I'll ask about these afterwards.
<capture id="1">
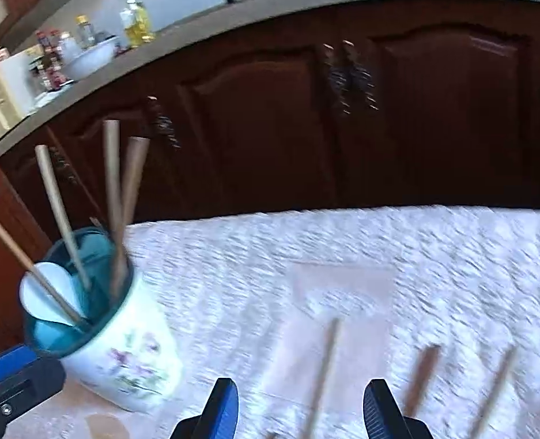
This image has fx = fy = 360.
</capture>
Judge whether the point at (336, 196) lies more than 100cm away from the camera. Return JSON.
{"value": false}
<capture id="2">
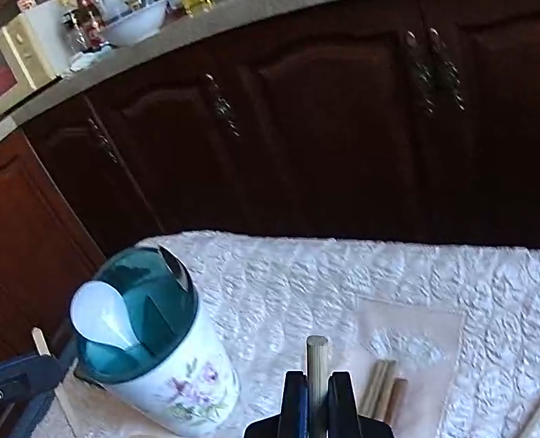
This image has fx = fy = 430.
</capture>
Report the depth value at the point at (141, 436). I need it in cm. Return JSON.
{"value_cm": 36.9}
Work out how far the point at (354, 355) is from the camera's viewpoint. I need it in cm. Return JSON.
{"value_cm": 35.7}
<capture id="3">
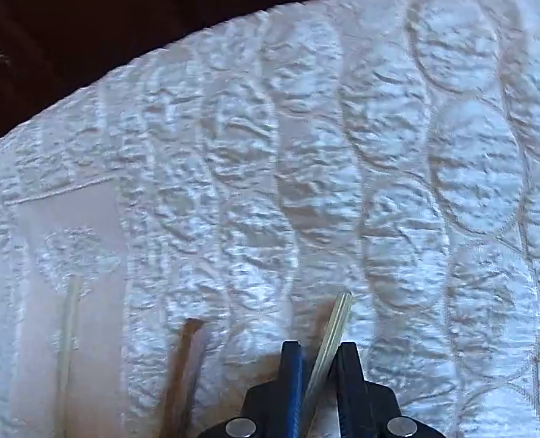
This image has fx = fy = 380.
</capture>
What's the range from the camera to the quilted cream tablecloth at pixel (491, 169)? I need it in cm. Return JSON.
{"value_cm": 10.8}
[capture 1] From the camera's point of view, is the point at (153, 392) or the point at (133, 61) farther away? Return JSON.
{"value": "point at (133, 61)"}
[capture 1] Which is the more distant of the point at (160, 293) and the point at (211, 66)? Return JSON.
{"value": "point at (211, 66)"}
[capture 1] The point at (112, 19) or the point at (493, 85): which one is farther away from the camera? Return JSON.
{"value": "point at (112, 19)"}
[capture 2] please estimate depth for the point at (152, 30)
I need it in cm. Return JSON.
{"value_cm": 92.0}
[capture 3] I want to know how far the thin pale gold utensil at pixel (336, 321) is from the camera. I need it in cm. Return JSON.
{"value_cm": 12.1}
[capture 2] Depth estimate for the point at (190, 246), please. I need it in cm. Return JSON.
{"value_cm": 51.5}
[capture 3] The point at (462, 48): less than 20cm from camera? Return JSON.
{"value": true}
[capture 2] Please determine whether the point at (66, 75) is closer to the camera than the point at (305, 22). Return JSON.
{"value": false}
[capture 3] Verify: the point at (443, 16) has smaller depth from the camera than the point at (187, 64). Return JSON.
{"value": true}
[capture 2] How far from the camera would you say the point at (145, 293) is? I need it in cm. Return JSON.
{"value_cm": 38.4}
